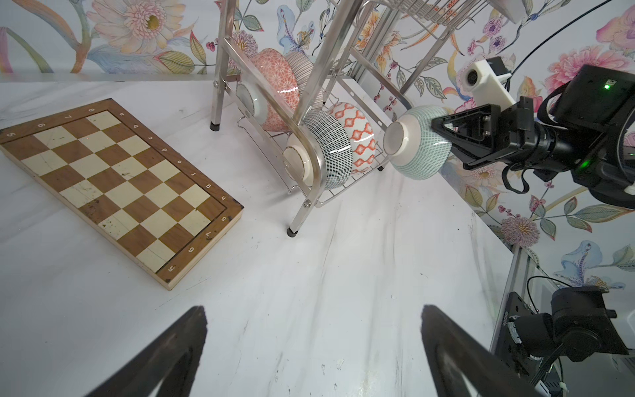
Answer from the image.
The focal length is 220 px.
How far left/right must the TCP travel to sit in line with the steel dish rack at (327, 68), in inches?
Right: 0.6 inches.
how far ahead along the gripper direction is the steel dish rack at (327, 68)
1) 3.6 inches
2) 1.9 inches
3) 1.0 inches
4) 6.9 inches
4
